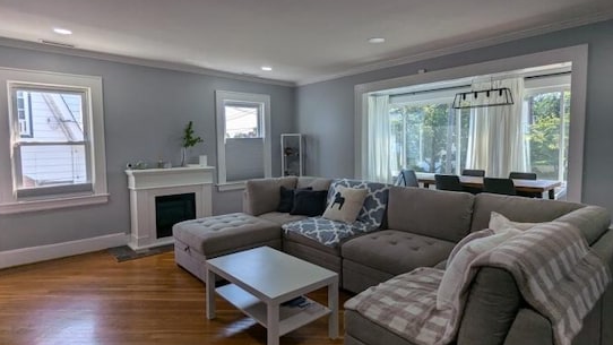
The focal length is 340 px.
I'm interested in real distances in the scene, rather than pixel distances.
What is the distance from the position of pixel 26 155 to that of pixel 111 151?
80cm

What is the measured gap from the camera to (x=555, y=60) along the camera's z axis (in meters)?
3.09

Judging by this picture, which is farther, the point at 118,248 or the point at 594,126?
the point at 118,248

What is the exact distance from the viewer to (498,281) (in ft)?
3.86

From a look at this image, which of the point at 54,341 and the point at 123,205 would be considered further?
the point at 123,205

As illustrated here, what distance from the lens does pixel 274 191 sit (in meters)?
4.21

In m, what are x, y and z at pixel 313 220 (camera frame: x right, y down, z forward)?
(0.08, 0.49, 3.54)

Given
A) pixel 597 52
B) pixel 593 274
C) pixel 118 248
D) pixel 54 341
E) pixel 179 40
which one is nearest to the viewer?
pixel 593 274

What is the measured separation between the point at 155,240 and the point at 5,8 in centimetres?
278

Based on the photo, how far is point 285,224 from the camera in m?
3.60

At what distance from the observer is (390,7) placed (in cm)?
269

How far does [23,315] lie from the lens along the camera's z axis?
276 centimetres

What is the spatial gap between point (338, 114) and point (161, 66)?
2.65 metres

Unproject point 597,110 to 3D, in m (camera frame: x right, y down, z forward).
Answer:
(2.64, -0.56, 2.91)

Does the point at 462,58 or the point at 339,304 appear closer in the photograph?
the point at 339,304

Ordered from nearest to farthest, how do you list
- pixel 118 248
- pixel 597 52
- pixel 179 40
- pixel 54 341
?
pixel 54 341 < pixel 597 52 < pixel 179 40 < pixel 118 248

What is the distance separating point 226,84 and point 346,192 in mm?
2920

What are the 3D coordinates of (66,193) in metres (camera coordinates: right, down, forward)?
(-2.79, 0.24, 4.14)

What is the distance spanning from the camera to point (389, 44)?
3.77 meters

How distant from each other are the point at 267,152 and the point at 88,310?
11.8 feet

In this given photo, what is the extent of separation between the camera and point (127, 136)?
4471mm

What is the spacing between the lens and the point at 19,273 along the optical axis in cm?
365

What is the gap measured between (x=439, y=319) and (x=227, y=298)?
1.52 metres
